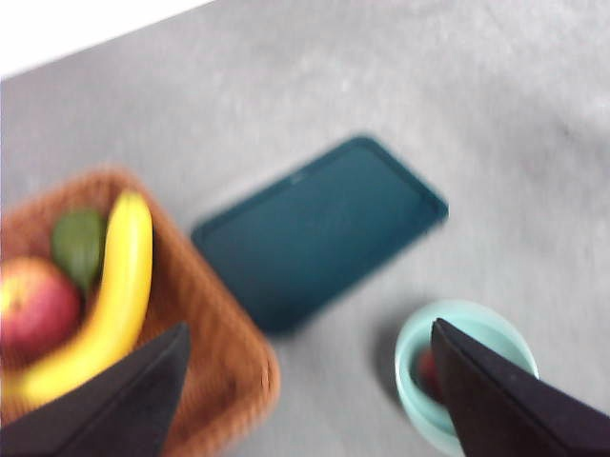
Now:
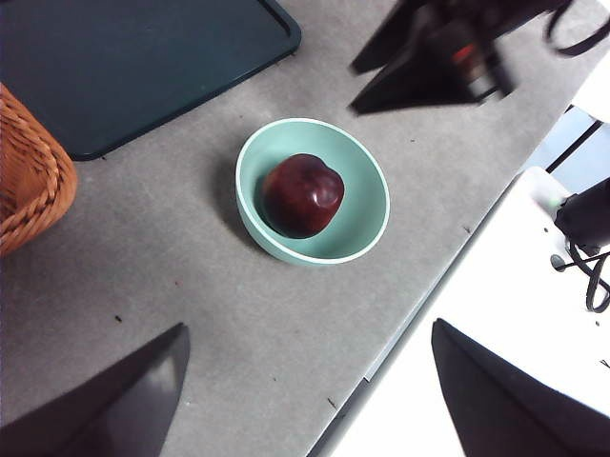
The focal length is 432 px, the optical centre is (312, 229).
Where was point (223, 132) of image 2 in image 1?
[382, 306]
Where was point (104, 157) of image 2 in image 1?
[292, 334]
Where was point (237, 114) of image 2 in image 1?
[394, 288]
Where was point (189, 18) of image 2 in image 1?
[354, 206]
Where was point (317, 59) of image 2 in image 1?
[464, 226]
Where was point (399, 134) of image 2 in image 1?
[551, 296]
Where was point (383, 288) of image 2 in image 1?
out of view
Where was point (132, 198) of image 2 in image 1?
[313, 371]
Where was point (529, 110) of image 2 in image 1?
out of view
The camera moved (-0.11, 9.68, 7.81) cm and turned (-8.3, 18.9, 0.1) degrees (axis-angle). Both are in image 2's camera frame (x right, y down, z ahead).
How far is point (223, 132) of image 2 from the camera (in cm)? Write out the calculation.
In image 1: (382, 306)
Lens distortion: small
Corrected for the turn = (382, 306) rotated by (8.3, -18.9, -0.1) degrees = (238, 242)
Disparity in y = 242 - 132 = 110 px
Pixels from centre = 242 - 229 = 13 px
Depth = (focal length * move down - pixels from centre * move ahead) / disparity = (432 * 9.68 - 13 * 7.81) / 110 = (4181.76 - 101.53) / 110 = 4080.23 / 110 = 37.1 cm
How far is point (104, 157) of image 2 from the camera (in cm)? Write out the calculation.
In image 1: (292, 334)
Lens distortion: small
Corrected for the turn = (292, 334) rotated by (8.3, -18.9, -0.1) degrees = (144, 274)
Disparity in y = 274 - 157 = 117 px
Pixels from centre = 274 - 229 = 45 px
Depth = (focal length * move down - pixels from centre * move ahead) / disparity = (432 * 9.68 - 45 * 7.81) / 117 = (4181.76 - 351.45) / 117 = 3830.31 / 117 = 32.7 cm
